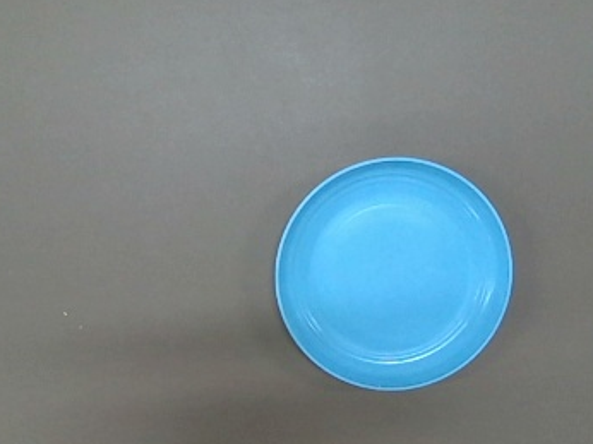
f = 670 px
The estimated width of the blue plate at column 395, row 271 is 195 mm.
